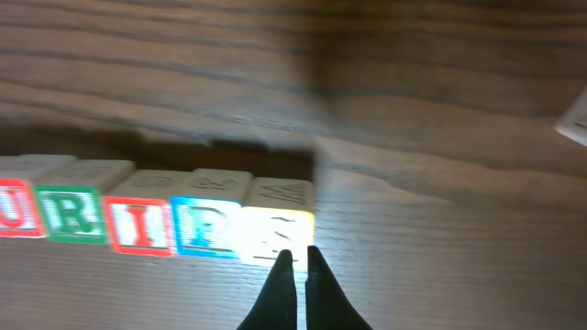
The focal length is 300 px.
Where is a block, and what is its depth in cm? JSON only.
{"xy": [208, 198], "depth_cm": 12.4}
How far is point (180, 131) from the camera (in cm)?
14.5
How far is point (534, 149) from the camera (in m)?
0.14
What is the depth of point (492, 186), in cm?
14.5
